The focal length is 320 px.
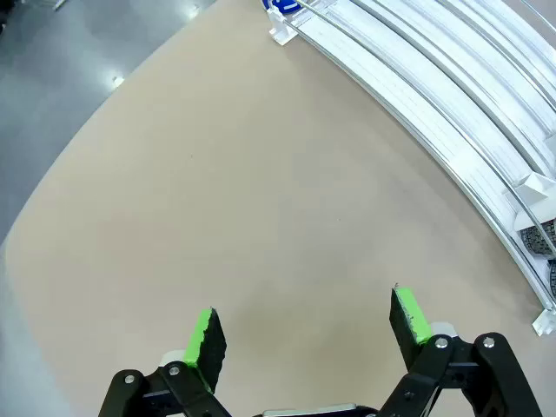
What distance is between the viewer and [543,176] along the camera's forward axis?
186mm

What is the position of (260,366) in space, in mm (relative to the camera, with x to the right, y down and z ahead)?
(-15, 129, 244)

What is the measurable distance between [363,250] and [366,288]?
0.099 feet

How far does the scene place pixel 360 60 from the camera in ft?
0.82

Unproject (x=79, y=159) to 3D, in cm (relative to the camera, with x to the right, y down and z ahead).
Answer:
(-22.8, -6.1, 31.0)

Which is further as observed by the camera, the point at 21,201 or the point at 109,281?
the point at 21,201

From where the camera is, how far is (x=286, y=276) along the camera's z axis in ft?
0.81

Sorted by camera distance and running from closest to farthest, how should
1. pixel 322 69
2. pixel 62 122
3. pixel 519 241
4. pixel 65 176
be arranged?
pixel 519 241
pixel 322 69
pixel 65 176
pixel 62 122

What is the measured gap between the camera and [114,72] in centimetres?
146.1

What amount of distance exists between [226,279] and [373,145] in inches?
6.47

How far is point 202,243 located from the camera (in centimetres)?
26.5

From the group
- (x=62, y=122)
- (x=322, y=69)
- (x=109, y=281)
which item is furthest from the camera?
(x=62, y=122)

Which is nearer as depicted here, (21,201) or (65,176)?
(65,176)

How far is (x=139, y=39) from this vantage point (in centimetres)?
145.6

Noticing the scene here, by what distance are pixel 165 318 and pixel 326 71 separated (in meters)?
0.27

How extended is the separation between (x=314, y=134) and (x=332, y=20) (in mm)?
114

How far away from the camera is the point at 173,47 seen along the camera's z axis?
30.0 centimetres

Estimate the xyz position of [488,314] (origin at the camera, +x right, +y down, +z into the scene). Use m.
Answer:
(0.175, 0.084, 0.210)

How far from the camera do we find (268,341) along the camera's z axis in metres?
0.24

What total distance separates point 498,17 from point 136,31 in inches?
71.84

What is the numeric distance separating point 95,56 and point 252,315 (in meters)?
1.96

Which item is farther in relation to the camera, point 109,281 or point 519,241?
point 109,281

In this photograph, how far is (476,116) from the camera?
22.3cm
